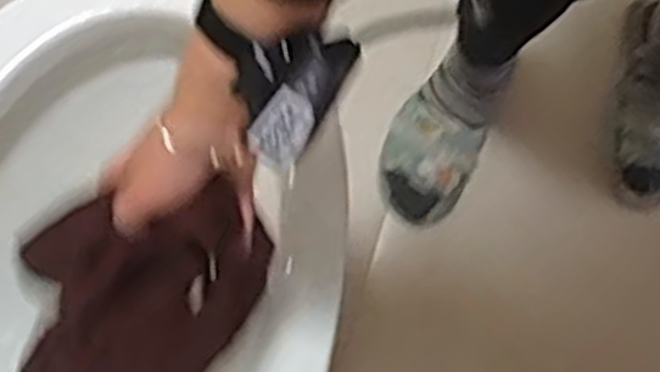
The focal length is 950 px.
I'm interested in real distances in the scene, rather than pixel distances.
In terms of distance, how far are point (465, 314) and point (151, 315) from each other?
602 mm

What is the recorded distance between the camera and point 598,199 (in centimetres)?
110.9

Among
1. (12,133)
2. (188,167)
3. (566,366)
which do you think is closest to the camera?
(188,167)

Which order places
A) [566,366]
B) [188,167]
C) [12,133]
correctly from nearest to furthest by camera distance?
[188,167]
[12,133]
[566,366]

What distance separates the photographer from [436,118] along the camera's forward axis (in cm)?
106.3

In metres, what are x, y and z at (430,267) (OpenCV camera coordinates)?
(0.117, 0.095, 1.117)

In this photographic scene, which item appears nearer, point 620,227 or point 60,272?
point 60,272

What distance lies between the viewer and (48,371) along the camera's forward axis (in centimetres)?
55.1

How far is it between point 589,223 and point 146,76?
55.2 cm

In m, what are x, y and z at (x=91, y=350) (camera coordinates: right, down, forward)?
(-0.139, 0.096, 0.557)

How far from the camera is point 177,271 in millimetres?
568

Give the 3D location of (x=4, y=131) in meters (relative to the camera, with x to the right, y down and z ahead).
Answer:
(-0.258, -0.043, 0.745)

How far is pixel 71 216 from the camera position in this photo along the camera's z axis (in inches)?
22.85

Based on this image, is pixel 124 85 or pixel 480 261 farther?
pixel 480 261

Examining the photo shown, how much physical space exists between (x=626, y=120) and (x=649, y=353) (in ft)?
0.839

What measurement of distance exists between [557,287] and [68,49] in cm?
63.0

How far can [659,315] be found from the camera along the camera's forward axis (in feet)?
3.496

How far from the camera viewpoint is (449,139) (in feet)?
3.488

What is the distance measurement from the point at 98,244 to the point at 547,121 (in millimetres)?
687

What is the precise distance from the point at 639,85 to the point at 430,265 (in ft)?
1.020

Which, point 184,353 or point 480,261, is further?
point 480,261

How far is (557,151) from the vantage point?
111.7 cm

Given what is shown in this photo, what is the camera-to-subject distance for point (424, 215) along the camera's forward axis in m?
1.065
